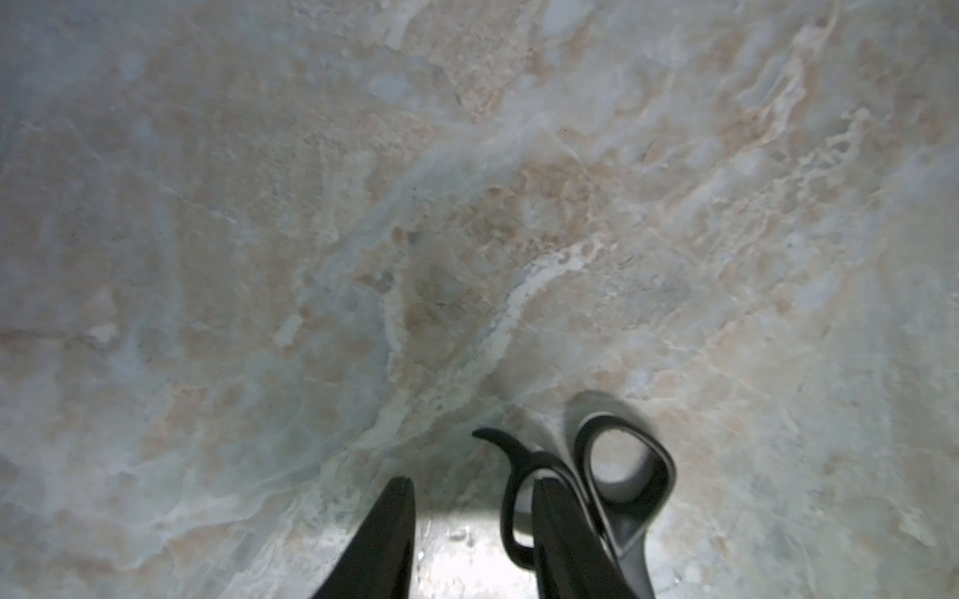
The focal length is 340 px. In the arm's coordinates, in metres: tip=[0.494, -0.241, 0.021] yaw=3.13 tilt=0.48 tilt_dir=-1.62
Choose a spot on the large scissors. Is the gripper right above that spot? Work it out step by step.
Large scissors: at (591, 533)
Going straight down, the gripper lands at: (472, 477)
Gap right in the image ≈ 0.025 m
Gap up in the image ≈ 0.004 m
Image right, in the arm's axes = (cos(yaw), sin(yaw)) = (cos(3.13), sin(3.13)) = (-1.000, 0.012)
Image up, in the arm's axes = (-sin(yaw), cos(yaw)) = (-0.012, -1.000)
Move = gap right * image right + gap up * image up = 0.025 * (-1.000, 0.012) + 0.004 * (-0.012, -1.000) = (-0.025, -0.004) m
Goal = tip + move = (0.494, -0.241) + (-0.025, -0.004) = (0.469, -0.245) m
Length of the move = sqrt((-0.025)^2 + (-0.004)^2) = 0.025 m
Lined up (within 0.02 m)? 0.025 >= 0.02, so no
